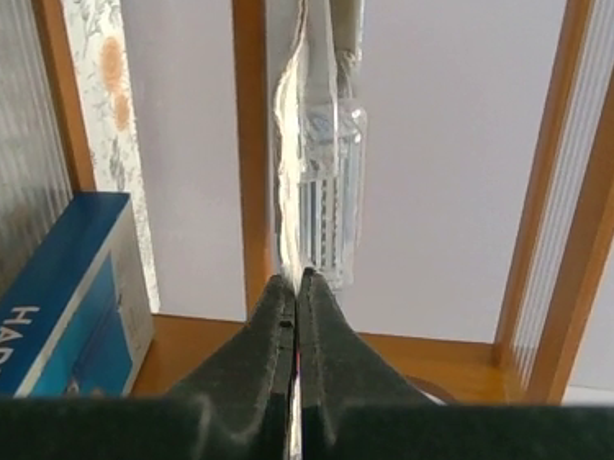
Find out if pixel (343, 182) is farther than 6.2 cm from the camera
Answer:
yes
Find out if pixel (555, 41) is farther than 85 cm from the camera
Answer:
no
Find out if pixel (470, 351) is farther than 20 cm from the camera
Answer:
yes
Find out if pixel (500, 15) is farther than 88 cm from the camera
Answer:
no
Find out if pixel (216, 305) is farther than 100 cm from the camera
Answer:
no
Find out if pixel (451, 54) is farther than 23 cm from the camera
Answer:
yes
Say the depth of pixel (478, 85). I need it in centimetres. Reply in plain English.
Answer:
The depth is 47.6 cm.
Tell me the distance between pixel (555, 41) and pixel (343, 182). I need it in centimetres. Reply in plain English.
Answer:
It comes to 36.4 cm.
